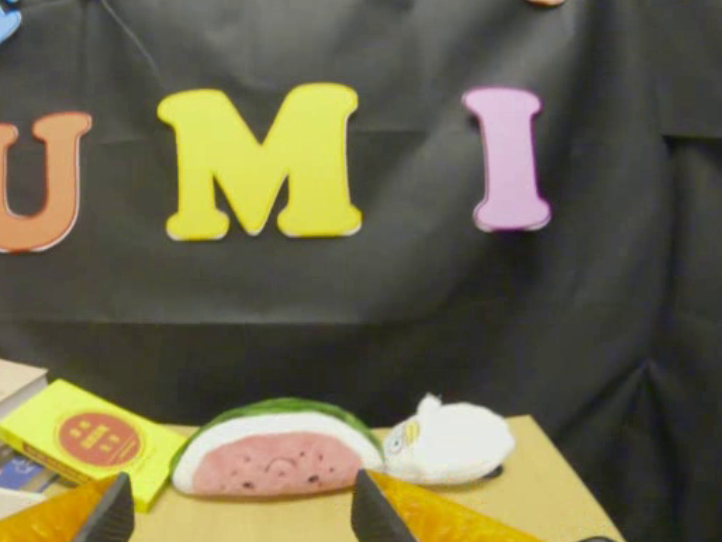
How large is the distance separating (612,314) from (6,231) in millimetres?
1284

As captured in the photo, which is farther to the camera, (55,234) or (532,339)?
(532,339)

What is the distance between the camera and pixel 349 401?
33.07 inches

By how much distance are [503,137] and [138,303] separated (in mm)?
764

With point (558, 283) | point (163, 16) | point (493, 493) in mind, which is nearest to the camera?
point (493, 493)

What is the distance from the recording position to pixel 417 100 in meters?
0.76

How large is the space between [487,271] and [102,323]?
0.73 meters

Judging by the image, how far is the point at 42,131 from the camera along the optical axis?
68.1cm

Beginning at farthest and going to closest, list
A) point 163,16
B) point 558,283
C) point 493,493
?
1. point 558,283
2. point 163,16
3. point 493,493

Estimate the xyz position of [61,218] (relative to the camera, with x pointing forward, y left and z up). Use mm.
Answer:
(713, 554, 118)

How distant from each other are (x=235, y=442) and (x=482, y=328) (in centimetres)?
52.1

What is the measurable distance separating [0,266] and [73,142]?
33.3 cm

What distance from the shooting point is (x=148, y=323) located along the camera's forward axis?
759 millimetres

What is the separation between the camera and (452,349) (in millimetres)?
851

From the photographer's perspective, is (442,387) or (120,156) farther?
(442,387)

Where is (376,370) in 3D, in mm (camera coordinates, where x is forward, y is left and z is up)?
(836, -34, -213)

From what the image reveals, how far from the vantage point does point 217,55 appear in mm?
701

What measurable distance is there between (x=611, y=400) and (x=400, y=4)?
1.07 metres

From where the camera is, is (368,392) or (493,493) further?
(368,392)

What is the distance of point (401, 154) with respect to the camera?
0.78 meters

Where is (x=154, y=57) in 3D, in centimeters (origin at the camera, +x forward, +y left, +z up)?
(68.7, 35.6, 46.3)

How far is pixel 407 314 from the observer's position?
0.82 meters

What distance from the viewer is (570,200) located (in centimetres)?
82.9
